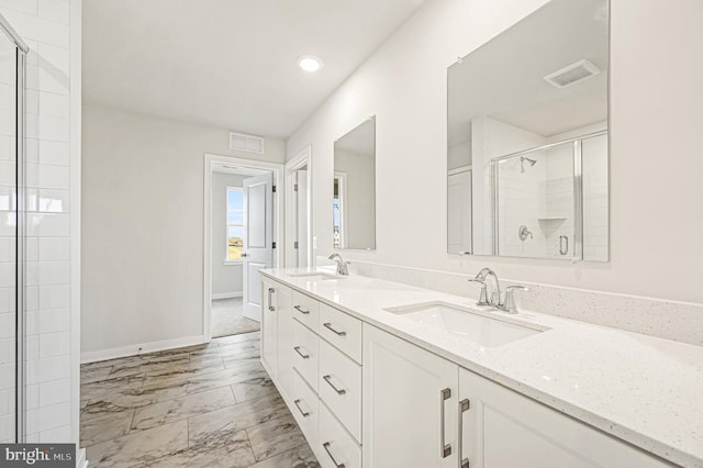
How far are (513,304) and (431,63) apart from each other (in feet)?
4.30

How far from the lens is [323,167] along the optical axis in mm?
2938

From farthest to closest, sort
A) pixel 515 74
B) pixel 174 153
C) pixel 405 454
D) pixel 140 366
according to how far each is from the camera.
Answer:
pixel 174 153 > pixel 140 366 > pixel 515 74 > pixel 405 454

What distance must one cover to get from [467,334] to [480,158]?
77cm

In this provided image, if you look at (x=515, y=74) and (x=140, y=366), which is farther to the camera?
(x=140, y=366)

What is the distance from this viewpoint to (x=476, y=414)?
0.70m

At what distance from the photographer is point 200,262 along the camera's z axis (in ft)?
11.2

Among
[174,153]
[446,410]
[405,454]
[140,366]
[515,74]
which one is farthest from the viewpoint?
[174,153]

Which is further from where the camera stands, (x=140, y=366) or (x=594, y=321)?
(x=140, y=366)

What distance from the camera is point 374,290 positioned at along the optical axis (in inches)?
64.6

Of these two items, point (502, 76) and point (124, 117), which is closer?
point (502, 76)

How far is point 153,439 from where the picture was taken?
69.0 inches

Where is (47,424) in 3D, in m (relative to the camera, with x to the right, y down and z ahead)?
(-1.44, 0.90, 1.44)

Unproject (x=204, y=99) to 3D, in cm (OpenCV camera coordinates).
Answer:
(-137, -125, 284)

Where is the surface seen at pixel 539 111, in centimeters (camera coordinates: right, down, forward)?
(72, -47, 117)

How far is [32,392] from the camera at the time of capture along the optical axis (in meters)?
1.41

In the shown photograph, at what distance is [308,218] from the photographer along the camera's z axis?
3506 mm

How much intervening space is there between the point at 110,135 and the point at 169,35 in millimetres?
1606

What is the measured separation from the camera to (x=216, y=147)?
11.6 ft

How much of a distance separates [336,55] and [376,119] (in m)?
0.56

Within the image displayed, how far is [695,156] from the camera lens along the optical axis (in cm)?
81

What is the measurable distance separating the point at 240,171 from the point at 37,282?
4.59 metres

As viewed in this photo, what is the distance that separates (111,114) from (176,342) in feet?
7.88
